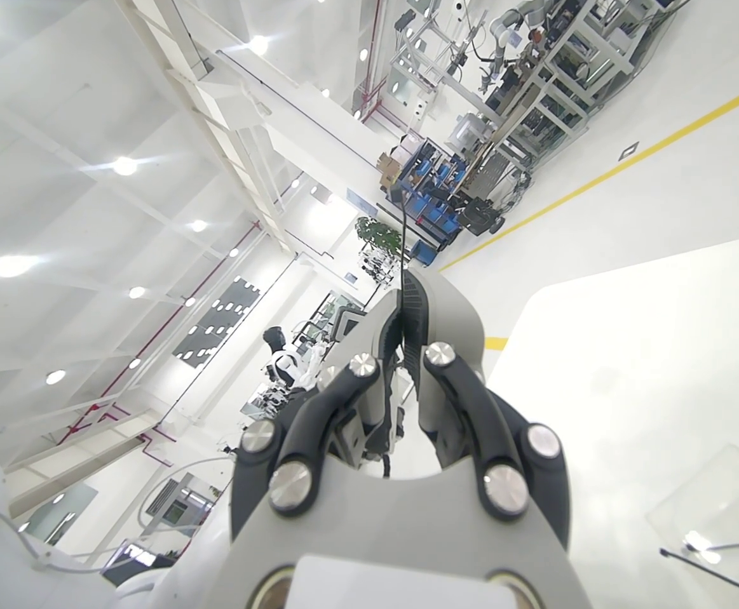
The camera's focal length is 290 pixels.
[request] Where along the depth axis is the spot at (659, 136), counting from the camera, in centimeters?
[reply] 154.9
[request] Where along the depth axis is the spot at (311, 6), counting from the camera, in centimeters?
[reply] 468.3
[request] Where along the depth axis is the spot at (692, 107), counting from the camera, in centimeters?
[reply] 142.3
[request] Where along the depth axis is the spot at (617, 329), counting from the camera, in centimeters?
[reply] 38.8
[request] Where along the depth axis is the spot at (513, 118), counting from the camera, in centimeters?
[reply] 311.1
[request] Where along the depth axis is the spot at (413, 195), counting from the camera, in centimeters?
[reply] 474.0
